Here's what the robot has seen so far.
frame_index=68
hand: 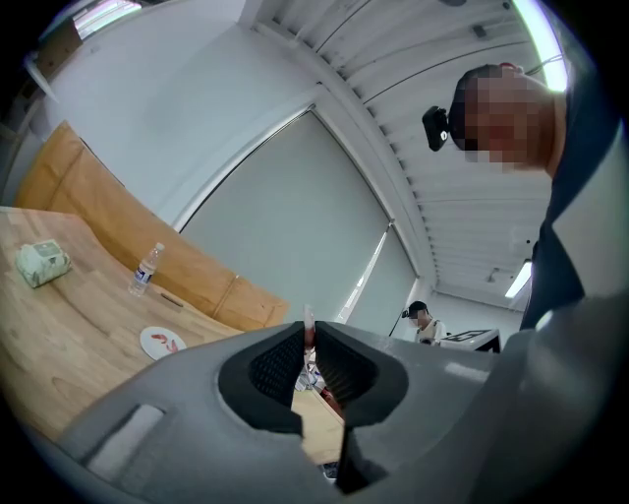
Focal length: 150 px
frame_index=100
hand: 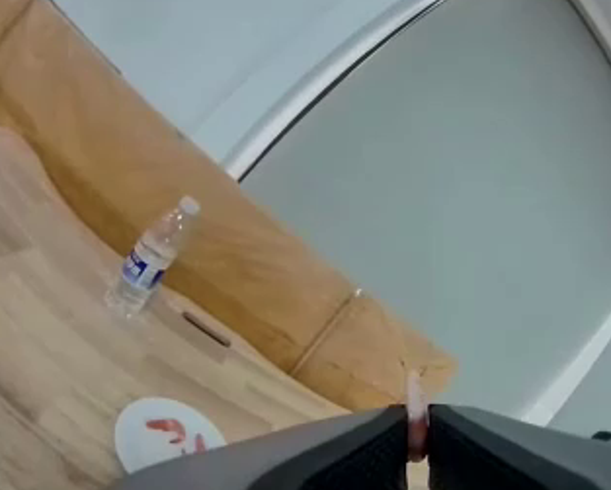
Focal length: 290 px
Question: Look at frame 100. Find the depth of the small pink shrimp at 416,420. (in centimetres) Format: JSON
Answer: {"value_cm": 9.1}

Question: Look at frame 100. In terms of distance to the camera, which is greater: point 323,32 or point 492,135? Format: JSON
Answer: {"value": "point 492,135"}

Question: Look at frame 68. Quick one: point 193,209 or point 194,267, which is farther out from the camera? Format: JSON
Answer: {"value": "point 193,209"}

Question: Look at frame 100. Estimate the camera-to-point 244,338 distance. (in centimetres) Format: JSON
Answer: {"value_cm": 73.5}

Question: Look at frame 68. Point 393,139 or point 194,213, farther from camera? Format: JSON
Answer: {"value": "point 393,139"}

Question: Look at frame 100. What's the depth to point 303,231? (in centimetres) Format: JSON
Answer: {"value_cm": 91.2}

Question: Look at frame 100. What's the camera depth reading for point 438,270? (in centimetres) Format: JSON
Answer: {"value_cm": 92.4}

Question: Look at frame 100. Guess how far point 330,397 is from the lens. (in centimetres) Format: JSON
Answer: {"value_cm": 76.0}

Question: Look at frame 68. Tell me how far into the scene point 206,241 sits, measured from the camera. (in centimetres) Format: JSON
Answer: {"value_cm": 82.8}

